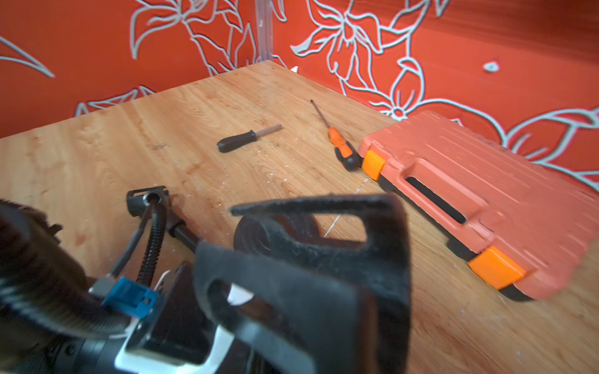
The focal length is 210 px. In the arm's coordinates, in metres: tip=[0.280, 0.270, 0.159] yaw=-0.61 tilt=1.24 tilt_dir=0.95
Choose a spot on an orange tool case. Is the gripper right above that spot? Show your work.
Orange tool case: pixel (518, 221)
Spot straight below the gripper: (288, 355)
Gap right in the picture ≈ 0.268 m
Gap up in the picture ≈ 0.114 m
Picture right, in the arm's axes = (cos(yaw), sin(yaw)) = (cos(-0.61), sin(-0.61)) = (0.820, -0.573)
Picture up, in the arm's axes = (-sin(yaw), cos(yaw)) = (0.573, 0.820)
Move = gap right × picture right + gap up × picture up = 0.268 × (0.820, -0.573) + 0.114 × (0.573, 0.820) = (0.285, -0.060) m
Target = tip + move = (0.280, 0.270) + (0.285, -0.060) = (0.565, 0.210) m
Distance to move = √(0.285² + (-0.060)²) = 0.291 m
Lined up (within 0.02 m)? 0.291 ≥ 0.02, so no
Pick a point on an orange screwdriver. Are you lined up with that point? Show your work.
Orange screwdriver: pixel (346, 153)
Spot straight below the gripper: (288, 355)
Gap right in the picture ≈ 0.093 m
Gap up in the picture ≈ 0.256 m
Picture right, in the arm's axes = (cos(yaw), sin(yaw)) = (cos(-0.61), sin(-0.61)) = (0.820, -0.573)
Picture up, in the arm's axes = (-sin(yaw), cos(yaw)) = (0.573, 0.820)
Move = gap right × picture right + gap up × picture up = 0.093 × (0.820, -0.573) + 0.256 × (0.573, 0.820) = (0.223, 0.157) m
Target = tip + move = (0.280, 0.270) + (0.223, 0.157) = (0.503, 0.427) m
Distance to move = √(0.223² + 0.157²) = 0.273 m
Lined up (within 0.02 m)? 0.273 ≥ 0.02, so no
